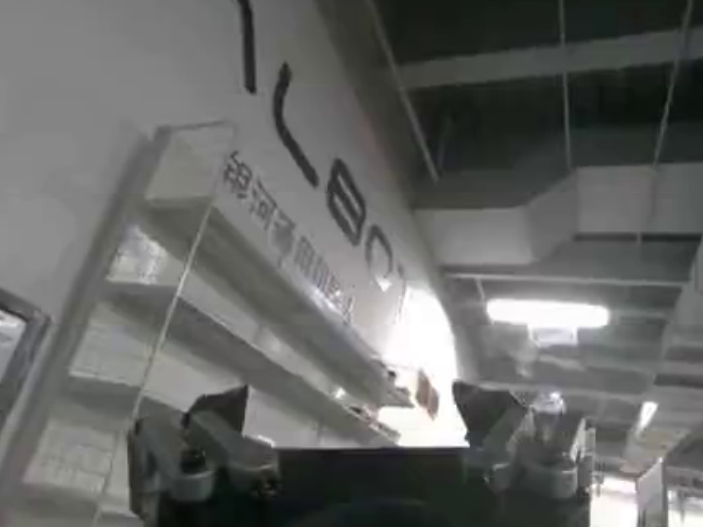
Compared to the spot at 80,296, how much farther from the lens is the spot at 427,20?

7.8 ft

Checking: how far is the spot at 538,233 from my camera right now?

16.1 ft

Report the depth value at the spot at 366,251.

13.3 ft

Please estimate how far the spot at 364,309 lies from the spot at 343,175.

3.4 ft

Under 20 ft from the camera, the spot at 343,175? (Y/N)

Y

Tell me the distance between the spot at 57,369 and the spot at 366,251.

8.7 ft

Depth of the spot at 57,369 from the viewer?

5.3 ft

Estimate depth: the spot at 364,309.

13.4 ft

